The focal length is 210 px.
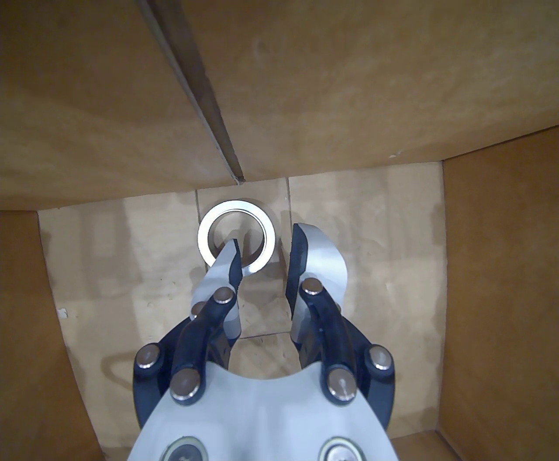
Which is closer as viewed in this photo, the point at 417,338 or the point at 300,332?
the point at 300,332

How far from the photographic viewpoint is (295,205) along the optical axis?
14.3 centimetres

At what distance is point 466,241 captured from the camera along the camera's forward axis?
140 mm

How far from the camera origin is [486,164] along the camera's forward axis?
0.12 metres

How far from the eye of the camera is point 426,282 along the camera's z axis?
0.15m

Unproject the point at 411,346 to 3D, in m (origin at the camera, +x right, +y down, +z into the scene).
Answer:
(0.099, 0.084, 0.155)

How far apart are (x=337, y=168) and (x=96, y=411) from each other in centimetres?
25.1

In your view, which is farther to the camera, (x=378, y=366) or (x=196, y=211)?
(x=196, y=211)

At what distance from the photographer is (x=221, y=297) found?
8.5 centimetres

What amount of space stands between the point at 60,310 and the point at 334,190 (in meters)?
0.21

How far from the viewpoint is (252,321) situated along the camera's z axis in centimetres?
15.0

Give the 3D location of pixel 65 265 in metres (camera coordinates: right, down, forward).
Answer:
(-0.144, 0.022, 0.139)

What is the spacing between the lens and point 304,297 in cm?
8.2

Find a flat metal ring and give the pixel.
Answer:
[236, 205]

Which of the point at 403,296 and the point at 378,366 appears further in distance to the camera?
the point at 403,296

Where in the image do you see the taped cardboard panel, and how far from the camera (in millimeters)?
[371,218], 145 millimeters

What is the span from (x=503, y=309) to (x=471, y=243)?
42mm

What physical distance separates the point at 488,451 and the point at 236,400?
188mm

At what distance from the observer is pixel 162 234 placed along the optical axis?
141 millimetres
